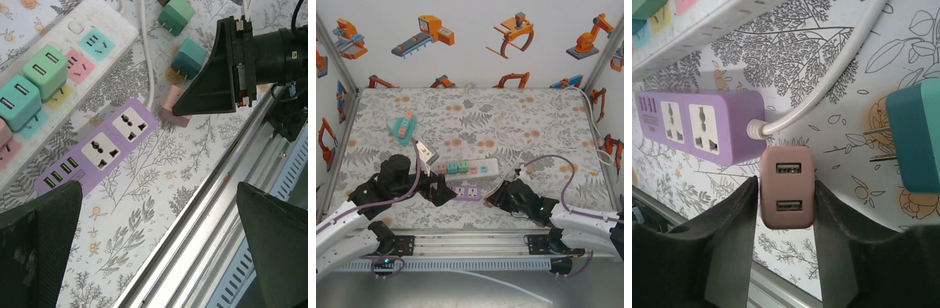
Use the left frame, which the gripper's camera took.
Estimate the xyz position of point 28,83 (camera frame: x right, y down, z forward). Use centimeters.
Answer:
(-11.4, -6.5, 22.8)

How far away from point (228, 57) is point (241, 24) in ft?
0.109

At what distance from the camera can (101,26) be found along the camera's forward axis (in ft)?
1.038

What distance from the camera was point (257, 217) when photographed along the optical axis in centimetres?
11.4

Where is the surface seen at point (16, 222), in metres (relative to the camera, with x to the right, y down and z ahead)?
(-0.046, 0.023, 0.085)

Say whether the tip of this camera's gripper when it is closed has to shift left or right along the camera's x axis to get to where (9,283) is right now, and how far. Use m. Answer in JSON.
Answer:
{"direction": "left", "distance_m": 0.049}

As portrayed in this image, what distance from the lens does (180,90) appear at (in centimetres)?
34.7

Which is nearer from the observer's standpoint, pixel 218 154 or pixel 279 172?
pixel 218 154

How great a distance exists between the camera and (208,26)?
0.424m

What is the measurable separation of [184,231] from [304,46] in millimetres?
259

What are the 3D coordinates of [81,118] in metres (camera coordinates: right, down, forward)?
(-0.091, -0.045, 0.317)

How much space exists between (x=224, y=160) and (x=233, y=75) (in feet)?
0.486

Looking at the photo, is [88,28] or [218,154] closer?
[88,28]

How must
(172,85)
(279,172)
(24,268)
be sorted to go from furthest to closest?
(279,172) > (172,85) > (24,268)

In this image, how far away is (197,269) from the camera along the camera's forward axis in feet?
1.104

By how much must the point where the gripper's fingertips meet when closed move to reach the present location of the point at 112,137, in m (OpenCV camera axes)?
(-0.051, -0.038, 0.146)

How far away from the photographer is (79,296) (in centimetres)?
27.9

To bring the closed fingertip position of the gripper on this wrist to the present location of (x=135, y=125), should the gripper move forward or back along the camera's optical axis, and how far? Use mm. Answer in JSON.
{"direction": "forward", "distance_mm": 160}

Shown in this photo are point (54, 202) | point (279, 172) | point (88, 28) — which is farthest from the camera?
point (279, 172)

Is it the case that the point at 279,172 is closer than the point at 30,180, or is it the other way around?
the point at 30,180

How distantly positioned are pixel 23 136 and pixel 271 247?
250mm

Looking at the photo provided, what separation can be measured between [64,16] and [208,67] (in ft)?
0.674

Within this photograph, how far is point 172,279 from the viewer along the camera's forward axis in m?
0.322

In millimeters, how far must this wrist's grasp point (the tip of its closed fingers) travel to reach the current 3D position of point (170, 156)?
204

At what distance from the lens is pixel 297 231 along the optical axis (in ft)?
0.265

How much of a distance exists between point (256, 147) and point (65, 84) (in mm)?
307

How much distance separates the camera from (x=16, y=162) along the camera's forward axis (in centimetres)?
25.3
